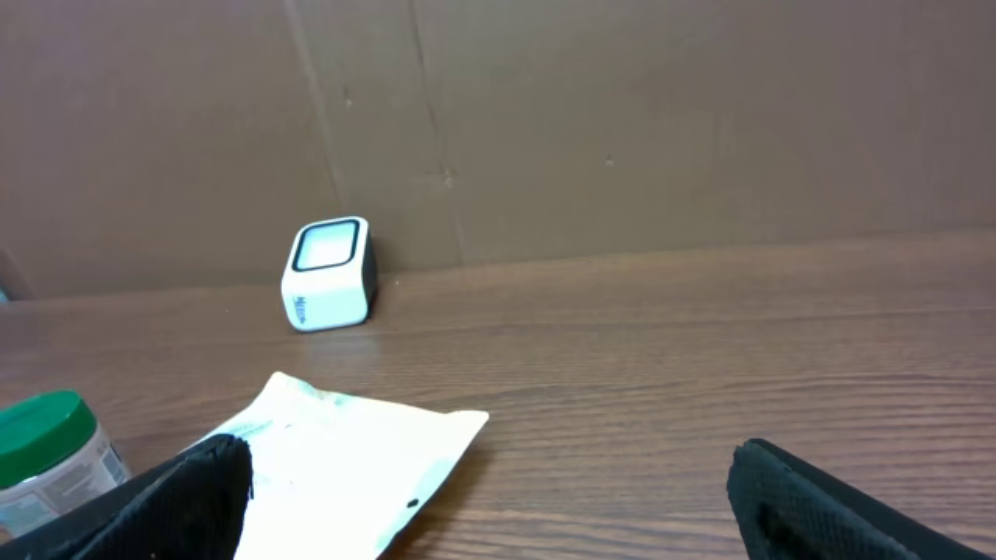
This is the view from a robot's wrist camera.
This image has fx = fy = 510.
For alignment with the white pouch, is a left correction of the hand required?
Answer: yes
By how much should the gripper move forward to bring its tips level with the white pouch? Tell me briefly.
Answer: The gripper's remaining advance to be level with the white pouch is 18.0 cm.
